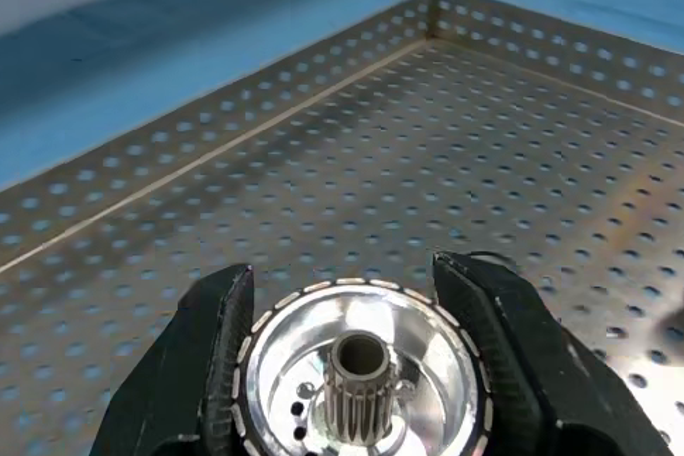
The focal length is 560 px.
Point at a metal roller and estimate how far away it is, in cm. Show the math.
Location: (358, 403)
Edge pixels: (233, 407), (491, 407)
Apparent size = 491 − 233 = 258 px
True size ≈ 3.5 cm
Distance = focal length × true size ÷ apparent size = 560 × 3.5 ÷ 258 = 7.6 cm
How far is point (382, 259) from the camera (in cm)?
25.8
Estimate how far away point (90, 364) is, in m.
0.225
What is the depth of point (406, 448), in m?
0.077
